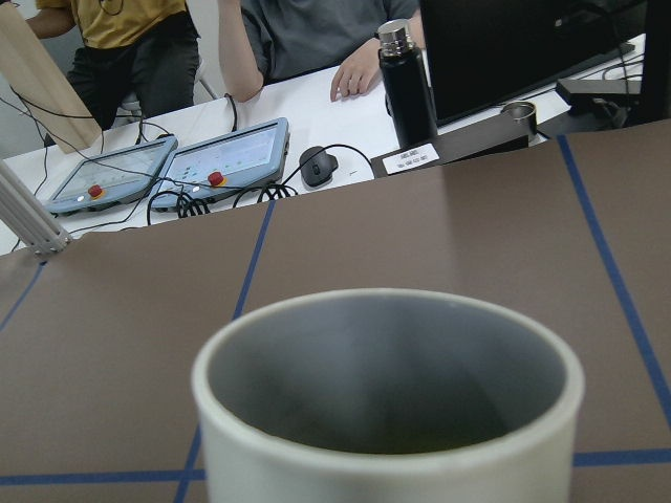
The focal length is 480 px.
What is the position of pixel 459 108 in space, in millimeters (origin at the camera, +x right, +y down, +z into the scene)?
(170, -196, 670)

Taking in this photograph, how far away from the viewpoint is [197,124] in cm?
129.6

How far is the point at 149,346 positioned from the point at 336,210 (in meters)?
0.292

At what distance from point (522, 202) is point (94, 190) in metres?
0.926

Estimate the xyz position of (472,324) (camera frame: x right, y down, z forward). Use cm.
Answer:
(3.8, 2.1, 13.7)

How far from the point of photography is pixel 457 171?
0.636m

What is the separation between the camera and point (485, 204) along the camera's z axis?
0.575 m

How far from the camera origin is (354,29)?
1.266 meters

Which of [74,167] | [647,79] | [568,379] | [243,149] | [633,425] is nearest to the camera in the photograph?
[568,379]

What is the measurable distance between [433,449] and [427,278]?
1.247ft

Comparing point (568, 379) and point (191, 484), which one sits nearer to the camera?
point (568, 379)

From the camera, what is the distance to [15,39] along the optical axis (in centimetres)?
124.2

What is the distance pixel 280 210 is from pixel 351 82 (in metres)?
0.530

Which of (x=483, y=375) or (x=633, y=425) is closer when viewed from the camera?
(x=483, y=375)

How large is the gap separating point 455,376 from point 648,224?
0.441 m

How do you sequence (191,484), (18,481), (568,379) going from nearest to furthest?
(568,379), (191,484), (18,481)

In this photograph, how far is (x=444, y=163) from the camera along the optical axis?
0.718 meters

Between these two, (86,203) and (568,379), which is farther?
(86,203)

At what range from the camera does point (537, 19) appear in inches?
24.12

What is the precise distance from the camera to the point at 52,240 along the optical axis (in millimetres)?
794

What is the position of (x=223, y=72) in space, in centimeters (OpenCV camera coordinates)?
(-28.7, -45.0, 123.1)

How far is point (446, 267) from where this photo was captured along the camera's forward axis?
52.5 centimetres
